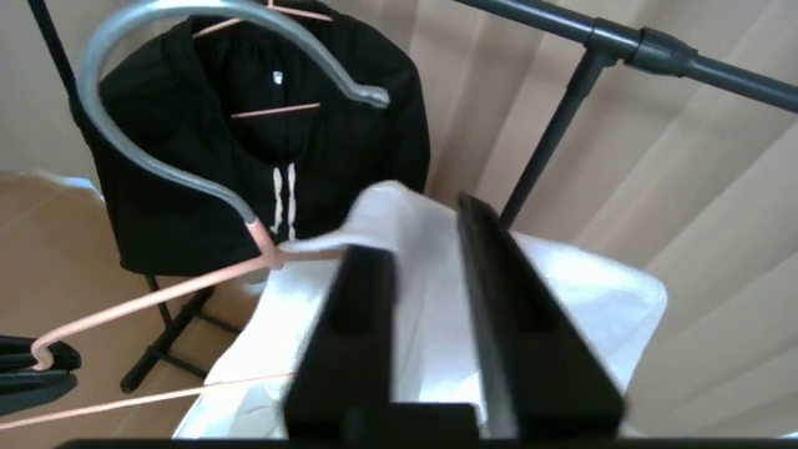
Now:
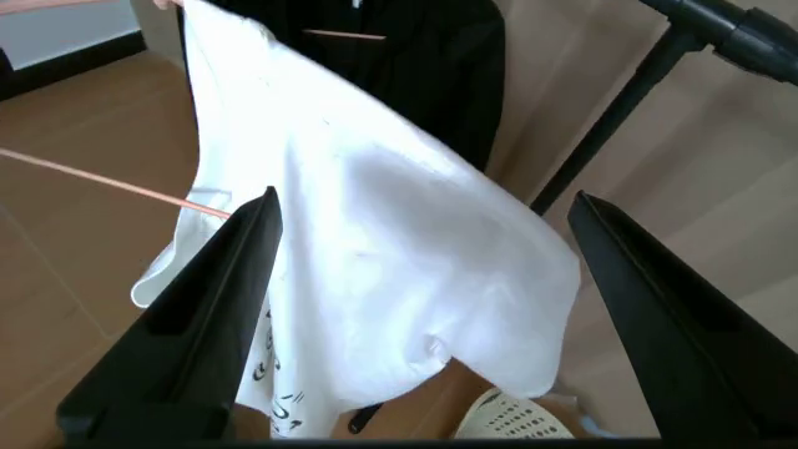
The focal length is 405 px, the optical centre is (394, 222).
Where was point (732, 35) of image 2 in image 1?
[638, 50]
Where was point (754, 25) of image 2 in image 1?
[652, 40]
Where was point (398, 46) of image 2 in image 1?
[329, 110]
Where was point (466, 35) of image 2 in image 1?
[387, 86]
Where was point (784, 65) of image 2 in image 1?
[680, 65]
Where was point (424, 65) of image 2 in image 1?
[355, 121]
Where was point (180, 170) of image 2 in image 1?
[78, 292]
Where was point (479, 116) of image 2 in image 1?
[413, 155]
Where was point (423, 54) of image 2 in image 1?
[352, 111]
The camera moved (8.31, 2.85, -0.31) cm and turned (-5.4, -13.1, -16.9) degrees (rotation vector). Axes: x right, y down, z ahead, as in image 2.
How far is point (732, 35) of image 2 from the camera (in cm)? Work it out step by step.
Match in image 1: (638, 50)
Lens distortion: small
With the camera's turn undone = (638, 50) rotated by (5.4, 13.1, 16.9) degrees = (863, 77)
Parallax in x = 863 - 732 = 131 px
Pixels from centre = 863 - 394 = 469 px
Depth = (focal length * move right - pixels from centre * move ahead) / parallax = (405 * 8.31 - 469 * (-0.31)) / 131 = (3365.55 - (-145.39)) / 131 = 3510.94 / 131 = 26.8 cm
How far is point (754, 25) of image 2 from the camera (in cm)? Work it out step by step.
Match in image 1: (652, 40)
Lens distortion: small
With the camera's turn undone = (652, 40) rotated by (5.4, 13.1, 16.9) degrees = (889, 68)
Parallax in x = 889 - 754 = 135 px
Pixels from centre = 889 - 394 = 495 px
Depth = (focal length * move right - pixels from centre * move ahead) / parallax = (405 * 8.31 - 495 * (-0.31)) / 135 = (3365.55 - (-153.45)) / 135 = 3519 / 135 = 26.1 cm
